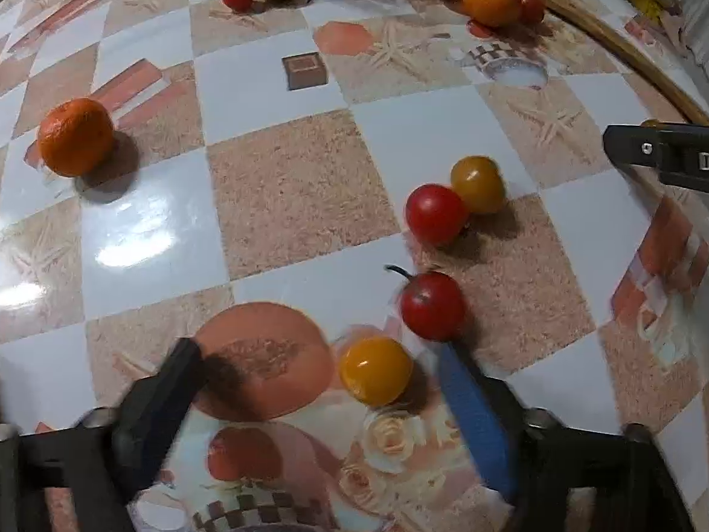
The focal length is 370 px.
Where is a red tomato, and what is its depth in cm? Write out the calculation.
Location: (437, 213)
Endpoints: (412, 192), (456, 236)
Size in the image = sqrt((456 - 412)^2 + (236 - 192)^2) = 62 px
Actual size ≈ 2.1 cm
Distance = focal length * actual size / size in the image = 370 * 2.1 / 62 = 12.5 cm
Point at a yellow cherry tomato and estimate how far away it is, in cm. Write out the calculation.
Location: (377, 366)
Endpoints: (352, 394), (400, 345)
Size in the image = sqrt((400 - 352)^2 + (394 - 345)^2) = 69 px
Actual size ≈ 2.0 cm
Distance = focal length * actual size / size in the image = 370 * 2.0 / 69 = 10.7 cm
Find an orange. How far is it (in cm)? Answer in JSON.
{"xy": [75, 136], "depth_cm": 13.2}
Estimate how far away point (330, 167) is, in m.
0.148
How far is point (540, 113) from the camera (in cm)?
15.6
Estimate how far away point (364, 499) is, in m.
0.103
